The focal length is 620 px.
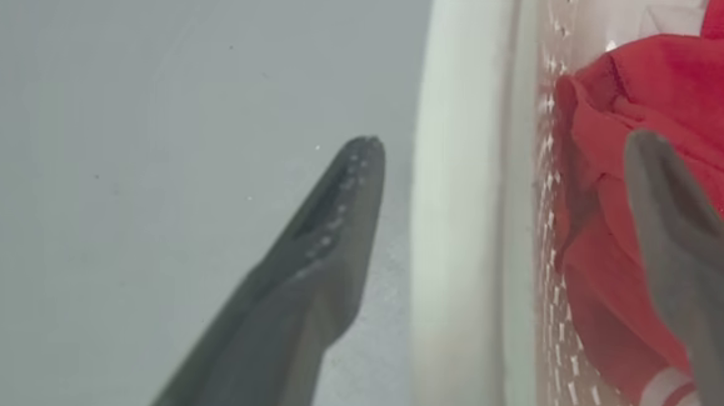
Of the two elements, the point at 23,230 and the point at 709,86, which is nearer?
the point at 709,86

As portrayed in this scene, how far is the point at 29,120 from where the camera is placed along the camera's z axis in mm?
335

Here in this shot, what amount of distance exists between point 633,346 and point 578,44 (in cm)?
10.7

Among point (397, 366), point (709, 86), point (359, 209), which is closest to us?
point (359, 209)

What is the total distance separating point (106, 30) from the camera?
313mm

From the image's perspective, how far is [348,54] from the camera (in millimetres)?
270

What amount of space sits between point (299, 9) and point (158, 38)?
0.229 feet

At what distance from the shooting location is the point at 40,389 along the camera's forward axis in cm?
34.6

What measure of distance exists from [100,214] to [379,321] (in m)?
0.14

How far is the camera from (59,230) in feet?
1.09

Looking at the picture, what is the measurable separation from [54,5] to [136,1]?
4.4cm

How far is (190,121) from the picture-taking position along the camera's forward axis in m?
0.30

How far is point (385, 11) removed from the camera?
0.26 metres

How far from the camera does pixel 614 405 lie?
20.3 cm

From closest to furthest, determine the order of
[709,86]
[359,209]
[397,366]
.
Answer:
1. [359,209]
2. [709,86]
3. [397,366]

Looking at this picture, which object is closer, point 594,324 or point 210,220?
point 594,324

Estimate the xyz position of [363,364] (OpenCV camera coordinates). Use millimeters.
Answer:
(2, 67, 278)

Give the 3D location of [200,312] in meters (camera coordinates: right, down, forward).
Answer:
(-0.069, 0.048, 0.308)

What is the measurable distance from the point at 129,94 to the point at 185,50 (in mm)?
35

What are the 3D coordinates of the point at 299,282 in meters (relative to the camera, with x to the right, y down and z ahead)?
(-0.007, 0.009, 0.081)

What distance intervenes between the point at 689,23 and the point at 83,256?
0.950 feet

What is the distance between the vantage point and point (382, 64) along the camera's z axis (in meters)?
0.26
